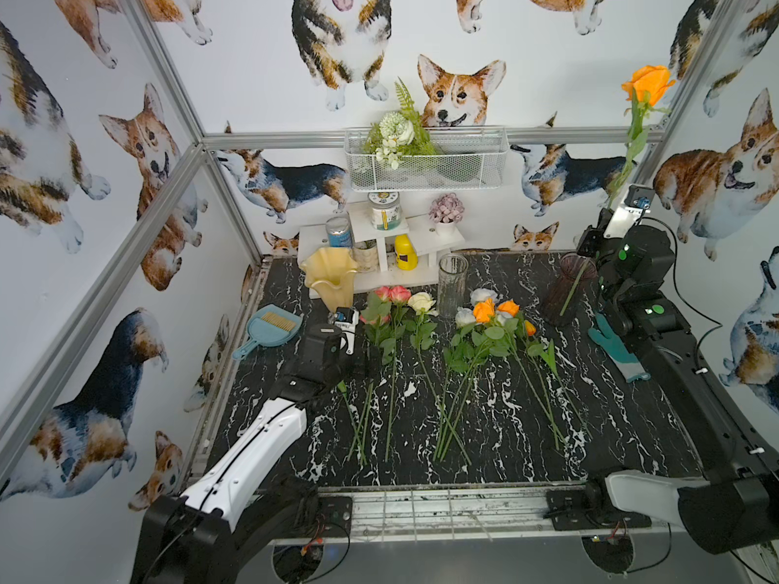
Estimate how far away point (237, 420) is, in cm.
89.1
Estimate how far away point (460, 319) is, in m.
1.02
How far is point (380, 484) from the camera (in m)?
0.80
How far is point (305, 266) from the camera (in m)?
0.94
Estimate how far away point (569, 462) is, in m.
0.82
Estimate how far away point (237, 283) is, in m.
1.19
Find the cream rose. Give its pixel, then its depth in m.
(421, 304), 1.059 m
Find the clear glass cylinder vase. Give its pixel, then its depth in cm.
(452, 272), 94.1 cm
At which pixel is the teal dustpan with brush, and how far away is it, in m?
(270, 325), 1.052 m
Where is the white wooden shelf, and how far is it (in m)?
(408, 254), 1.112 m
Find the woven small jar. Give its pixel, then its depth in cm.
(366, 253), 113.7 cm
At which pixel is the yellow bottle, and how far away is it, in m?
(407, 257), 1.122 m
